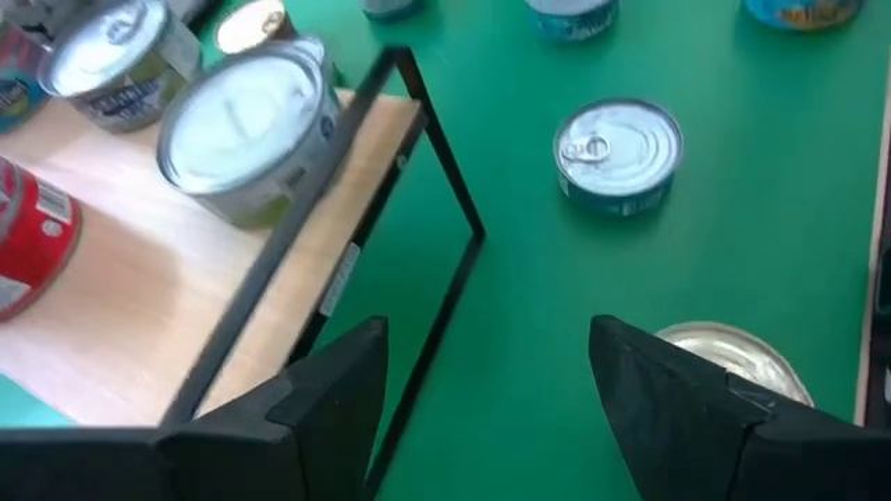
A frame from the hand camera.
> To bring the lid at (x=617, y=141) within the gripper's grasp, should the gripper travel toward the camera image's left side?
no
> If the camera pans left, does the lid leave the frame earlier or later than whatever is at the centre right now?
earlier
